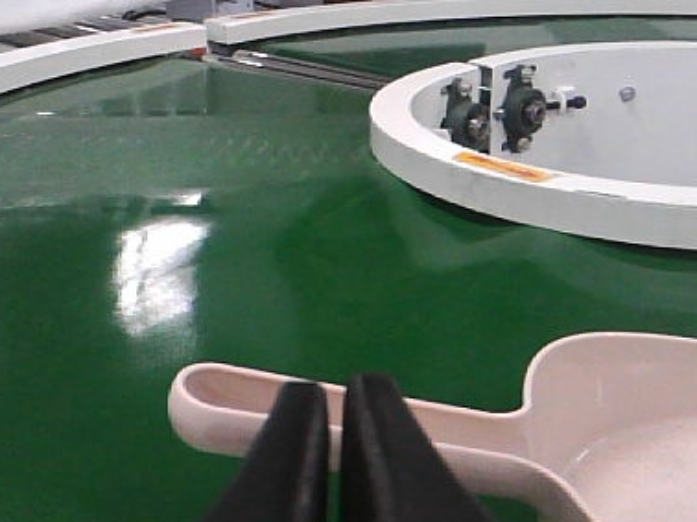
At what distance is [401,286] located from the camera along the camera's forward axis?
1.911 ft

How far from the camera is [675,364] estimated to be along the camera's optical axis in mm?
412

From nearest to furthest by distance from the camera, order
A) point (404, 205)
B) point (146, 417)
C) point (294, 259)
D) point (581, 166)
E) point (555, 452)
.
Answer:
1. point (555, 452)
2. point (146, 417)
3. point (294, 259)
4. point (404, 205)
5. point (581, 166)

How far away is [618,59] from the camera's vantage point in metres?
1.118

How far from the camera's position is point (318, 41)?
1.432 meters

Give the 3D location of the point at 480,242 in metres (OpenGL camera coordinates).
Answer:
(0.092, 0.013, -0.641)

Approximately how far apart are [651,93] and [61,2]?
109.2 cm

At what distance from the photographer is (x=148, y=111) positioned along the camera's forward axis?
1.023 metres

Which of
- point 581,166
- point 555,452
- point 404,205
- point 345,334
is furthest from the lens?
point 581,166

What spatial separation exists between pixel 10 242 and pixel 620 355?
45.0 cm

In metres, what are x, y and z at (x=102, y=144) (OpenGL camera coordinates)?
(-0.245, 0.115, -0.894)

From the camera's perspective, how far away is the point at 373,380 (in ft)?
0.651

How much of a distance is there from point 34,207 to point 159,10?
3.816 feet

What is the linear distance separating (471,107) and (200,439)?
761 millimetres

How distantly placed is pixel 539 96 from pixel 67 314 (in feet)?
2.268

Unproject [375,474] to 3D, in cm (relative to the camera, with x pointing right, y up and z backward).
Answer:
(0.3, -2.2, -9.6)

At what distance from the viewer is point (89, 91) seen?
1.122 meters

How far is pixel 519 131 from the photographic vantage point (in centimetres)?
108.2

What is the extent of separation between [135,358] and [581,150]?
0.769 meters

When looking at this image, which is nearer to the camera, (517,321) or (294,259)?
(517,321)

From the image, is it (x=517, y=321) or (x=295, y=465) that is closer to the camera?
(x=295, y=465)

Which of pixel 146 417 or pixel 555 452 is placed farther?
pixel 146 417

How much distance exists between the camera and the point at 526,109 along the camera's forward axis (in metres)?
1.068
